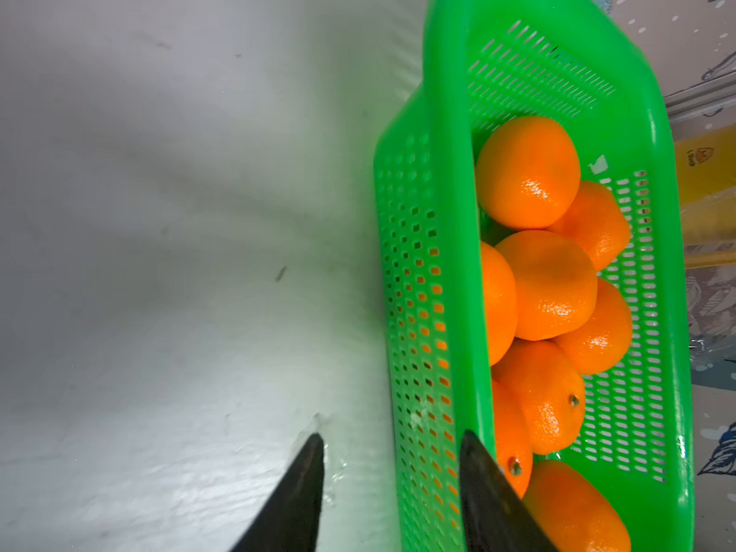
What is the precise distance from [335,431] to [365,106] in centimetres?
18.0

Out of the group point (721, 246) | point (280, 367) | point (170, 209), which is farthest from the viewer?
point (721, 246)

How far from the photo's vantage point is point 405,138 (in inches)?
5.89

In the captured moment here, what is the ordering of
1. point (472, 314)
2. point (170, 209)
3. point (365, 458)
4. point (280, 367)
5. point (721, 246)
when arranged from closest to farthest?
point (472, 314) → point (170, 209) → point (280, 367) → point (365, 458) → point (721, 246)

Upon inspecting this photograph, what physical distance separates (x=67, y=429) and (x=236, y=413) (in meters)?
0.056

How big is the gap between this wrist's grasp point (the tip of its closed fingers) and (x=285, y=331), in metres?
0.085

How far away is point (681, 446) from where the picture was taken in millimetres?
228

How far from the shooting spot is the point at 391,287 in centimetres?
18.0

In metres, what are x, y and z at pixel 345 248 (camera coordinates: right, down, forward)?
(-0.013, -0.015, 0.181)

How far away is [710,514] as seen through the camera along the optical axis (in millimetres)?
483

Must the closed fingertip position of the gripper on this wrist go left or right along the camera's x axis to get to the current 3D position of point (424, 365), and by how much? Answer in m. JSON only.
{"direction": "right", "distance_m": 0.020}

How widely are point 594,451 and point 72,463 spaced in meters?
0.355

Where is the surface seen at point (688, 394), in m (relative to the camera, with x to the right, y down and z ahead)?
(0.256, 0.089, 0.230)

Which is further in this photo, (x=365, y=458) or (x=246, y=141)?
(x=365, y=458)

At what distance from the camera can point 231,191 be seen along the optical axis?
15.0 cm

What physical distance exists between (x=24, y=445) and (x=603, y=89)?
0.342m

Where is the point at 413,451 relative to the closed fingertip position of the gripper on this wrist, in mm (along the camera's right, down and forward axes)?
(18, 41, 73)

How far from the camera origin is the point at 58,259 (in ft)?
0.392

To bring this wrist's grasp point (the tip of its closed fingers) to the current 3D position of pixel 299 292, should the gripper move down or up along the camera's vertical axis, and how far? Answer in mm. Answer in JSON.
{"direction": "up", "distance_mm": 40}

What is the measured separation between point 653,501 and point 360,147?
0.345 m

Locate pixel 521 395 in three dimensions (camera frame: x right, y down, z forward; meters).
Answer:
(0.100, 0.072, 0.195)

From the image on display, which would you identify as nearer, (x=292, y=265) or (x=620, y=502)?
(x=292, y=265)

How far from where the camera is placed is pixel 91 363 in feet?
0.408

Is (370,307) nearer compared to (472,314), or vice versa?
(472,314)

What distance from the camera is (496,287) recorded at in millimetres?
166

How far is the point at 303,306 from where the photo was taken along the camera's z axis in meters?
0.168

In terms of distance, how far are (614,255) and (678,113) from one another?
2.079ft
